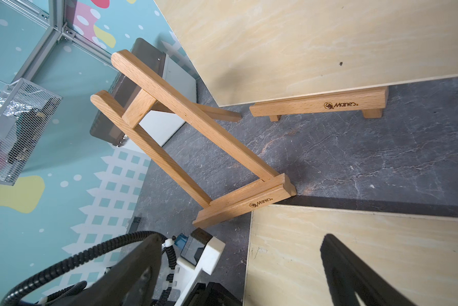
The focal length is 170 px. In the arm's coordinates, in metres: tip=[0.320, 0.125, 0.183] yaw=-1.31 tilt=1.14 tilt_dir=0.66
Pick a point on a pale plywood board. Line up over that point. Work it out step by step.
Pale plywood board: pixel (430, 254)
Spot straight below the gripper: (336, 254)
Error right in the image: about 0.082 m
Error up in the image: about -0.001 m
Image right, in the arm's axes = (cos(yaw), sin(yaw)) = (cos(-1.31), sin(-1.31)) = (0.258, -0.966)
Image up, in the arm's axes = (-sin(yaw), cos(yaw)) = (0.966, 0.258)
Move = error right * image right + error up * image up = 0.082 * (0.258, -0.966) + (-0.001) * (0.966, 0.258) = (0.020, -0.079) m
Goal = tip + move = (0.320, 0.125) + (0.020, -0.079) = (0.340, 0.046) m
Distance to move = sqrt(0.020^2 + (-0.079)^2) = 0.081 m
Lined up already (within 0.02 m)? 0.081 >= 0.02, so no
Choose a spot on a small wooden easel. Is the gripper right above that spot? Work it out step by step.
Small wooden easel: pixel (273, 188)
Spot straight below the gripper: (336, 254)
Error right in the image: about -0.047 m
Error up in the image: about 0.072 m
Image right, in the arm's axes = (cos(yaw), sin(yaw)) = (cos(-1.31), sin(-1.31)) = (0.258, -0.966)
Image up, in the arm's axes = (-sin(yaw), cos(yaw)) = (0.966, 0.258)
Move = error right * image right + error up * image up = -0.047 * (0.258, -0.966) + 0.072 * (0.966, 0.258) = (0.057, 0.064) m
Goal = tip + move = (0.320, 0.125) + (0.057, 0.064) = (0.377, 0.189) m
Distance to move = sqrt(0.057^2 + 0.064^2) = 0.086 m
Lined up (within 0.02 m)? 0.086 >= 0.02, so no
